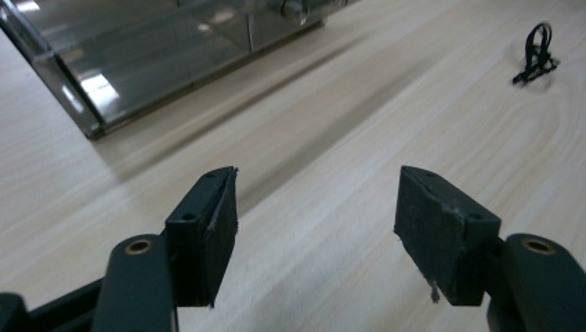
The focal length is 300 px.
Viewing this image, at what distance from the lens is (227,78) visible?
0.25 metres

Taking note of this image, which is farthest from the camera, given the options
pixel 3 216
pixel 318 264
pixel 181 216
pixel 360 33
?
pixel 360 33

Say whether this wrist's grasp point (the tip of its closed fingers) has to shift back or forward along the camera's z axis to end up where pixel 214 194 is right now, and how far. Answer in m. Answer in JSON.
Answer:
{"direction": "back", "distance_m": 0.032}

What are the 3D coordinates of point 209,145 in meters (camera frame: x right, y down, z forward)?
(-0.056, -0.014, 0.200)

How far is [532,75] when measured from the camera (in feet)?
0.78

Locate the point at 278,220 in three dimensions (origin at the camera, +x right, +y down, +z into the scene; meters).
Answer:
(-0.008, 0.029, 0.161)

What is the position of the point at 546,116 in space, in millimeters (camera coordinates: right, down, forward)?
(176, -34, 207)

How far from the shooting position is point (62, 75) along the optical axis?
0.10 meters

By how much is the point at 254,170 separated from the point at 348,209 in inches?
2.41

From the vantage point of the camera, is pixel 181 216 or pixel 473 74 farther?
pixel 473 74

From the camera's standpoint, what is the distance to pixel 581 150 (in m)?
0.19

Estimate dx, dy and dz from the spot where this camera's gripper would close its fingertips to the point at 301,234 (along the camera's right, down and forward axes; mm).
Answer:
(-5, 28, 42)

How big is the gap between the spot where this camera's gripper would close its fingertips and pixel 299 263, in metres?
0.05

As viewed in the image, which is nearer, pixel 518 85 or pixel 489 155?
pixel 489 155

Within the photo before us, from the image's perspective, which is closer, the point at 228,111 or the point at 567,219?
the point at 567,219

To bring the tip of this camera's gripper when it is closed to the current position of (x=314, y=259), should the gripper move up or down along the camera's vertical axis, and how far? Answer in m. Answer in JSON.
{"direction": "down", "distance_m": 0.038}

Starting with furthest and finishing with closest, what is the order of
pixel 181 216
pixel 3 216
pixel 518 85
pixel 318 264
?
pixel 518 85 > pixel 3 216 > pixel 318 264 > pixel 181 216

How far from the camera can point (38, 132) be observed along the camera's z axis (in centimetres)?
21.6

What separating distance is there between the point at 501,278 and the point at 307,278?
0.295 ft

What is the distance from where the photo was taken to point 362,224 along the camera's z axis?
15.8cm

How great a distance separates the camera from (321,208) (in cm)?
16.5

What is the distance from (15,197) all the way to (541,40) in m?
0.43

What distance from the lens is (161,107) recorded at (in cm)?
22.9

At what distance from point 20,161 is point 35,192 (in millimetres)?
37

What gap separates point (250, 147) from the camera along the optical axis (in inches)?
7.79

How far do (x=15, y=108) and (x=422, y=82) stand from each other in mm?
323

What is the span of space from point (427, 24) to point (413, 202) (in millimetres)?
283
